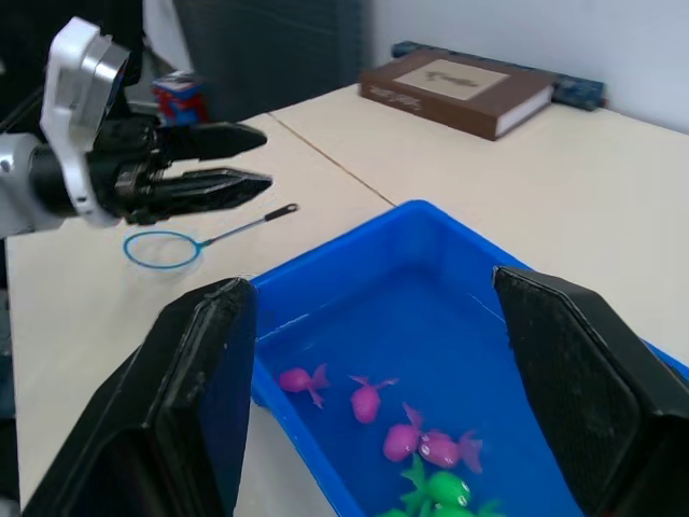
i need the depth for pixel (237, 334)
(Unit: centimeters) 7.8 cm
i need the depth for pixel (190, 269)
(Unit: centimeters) 44.5 cm
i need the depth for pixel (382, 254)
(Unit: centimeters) 37.4 cm
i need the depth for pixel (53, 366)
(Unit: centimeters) 36.8 cm
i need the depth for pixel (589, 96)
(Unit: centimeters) 67.1 cm
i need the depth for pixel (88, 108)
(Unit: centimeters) 24.0 cm
